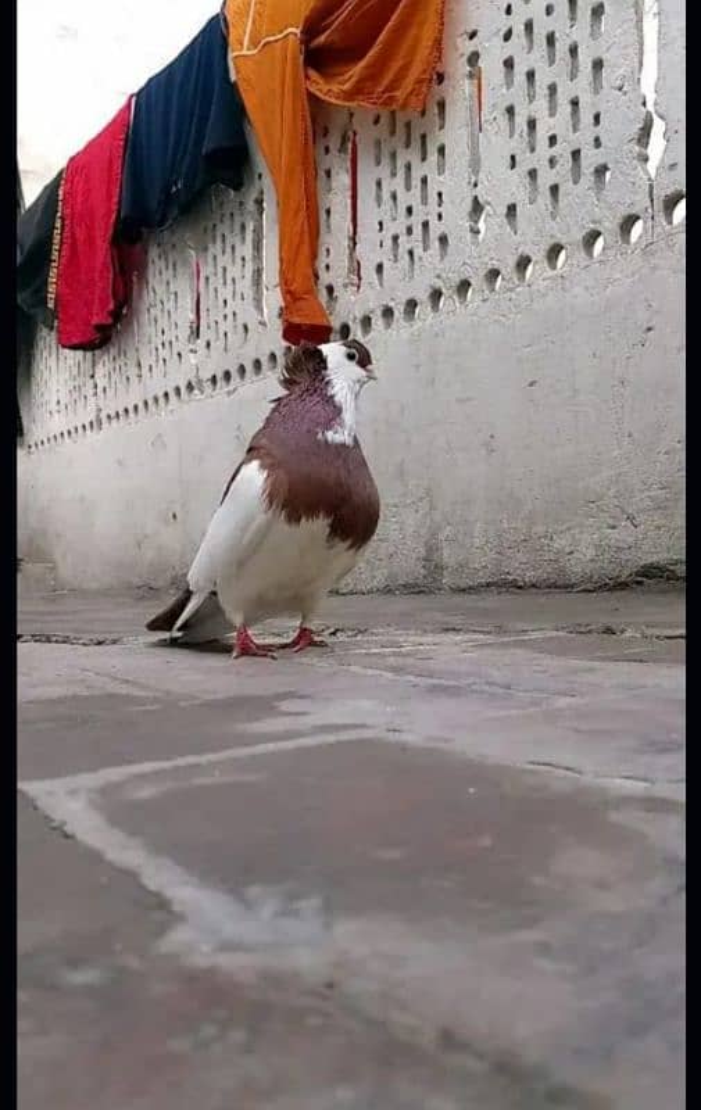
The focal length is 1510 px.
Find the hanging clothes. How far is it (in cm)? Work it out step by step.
Position in the image: (92, 242)
Endpoints: (83, 350), (128, 100)
Span in the image = sqrt((128 - 83)^2 + (350 - 100)^2) = 254 px
Physical span: about 76.2 cm
Distance = focal length * physical span / span in the image = 1510 * 76.2 / 254 = 453.0 cm
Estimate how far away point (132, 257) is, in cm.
454.2
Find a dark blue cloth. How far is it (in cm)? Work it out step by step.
Position in the image: (183, 135)
Endpoints: (136, 237), (220, 18)
Span in the image = sqrt((220 - 136)^2 + (237 - 18)^2) = 235 px
Physical span: about 59.1 cm
Distance = focal length * physical span / span in the image = 1510 * 59.1 / 235 = 379.7 cm
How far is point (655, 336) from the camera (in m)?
2.58
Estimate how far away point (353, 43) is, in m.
3.17
